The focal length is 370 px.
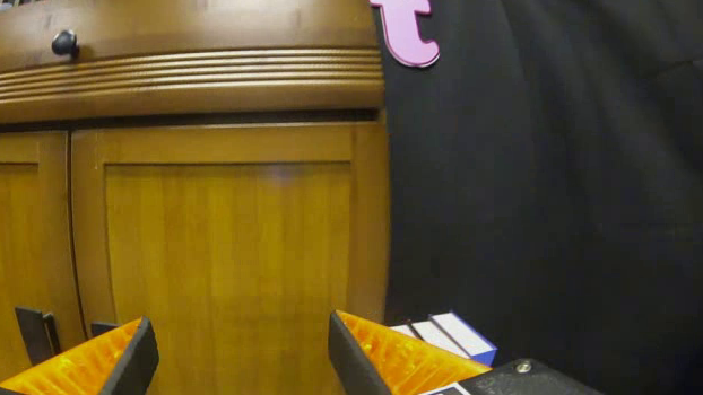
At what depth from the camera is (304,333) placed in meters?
0.316

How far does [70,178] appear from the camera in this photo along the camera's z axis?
0.810 feet

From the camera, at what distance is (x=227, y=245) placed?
289mm

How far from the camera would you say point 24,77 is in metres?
0.210

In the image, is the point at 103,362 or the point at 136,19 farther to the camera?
the point at 136,19

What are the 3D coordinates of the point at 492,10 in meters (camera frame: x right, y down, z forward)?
(0.484, -0.591, 0.915)

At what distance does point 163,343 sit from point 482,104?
3.012 feet

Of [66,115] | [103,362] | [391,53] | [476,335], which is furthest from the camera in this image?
[391,53]

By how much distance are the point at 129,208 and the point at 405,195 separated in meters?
0.697

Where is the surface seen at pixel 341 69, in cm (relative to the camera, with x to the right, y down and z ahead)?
(-0.3, -12.1, 28.9)

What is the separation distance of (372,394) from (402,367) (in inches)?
0.62

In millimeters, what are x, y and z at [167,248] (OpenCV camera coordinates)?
(-153, 54, 278)

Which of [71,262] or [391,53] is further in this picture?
[391,53]

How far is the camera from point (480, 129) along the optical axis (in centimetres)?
90.8

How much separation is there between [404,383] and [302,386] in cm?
28.2

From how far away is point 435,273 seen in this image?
0.920 m

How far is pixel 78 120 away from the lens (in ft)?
0.798

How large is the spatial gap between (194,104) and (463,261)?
0.846 metres

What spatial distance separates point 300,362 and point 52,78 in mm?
387

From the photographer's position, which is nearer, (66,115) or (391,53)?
(66,115)

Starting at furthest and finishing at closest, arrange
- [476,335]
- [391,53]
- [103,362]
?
1. [391,53]
2. [476,335]
3. [103,362]

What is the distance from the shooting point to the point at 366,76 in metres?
0.294

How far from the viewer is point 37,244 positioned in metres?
0.243
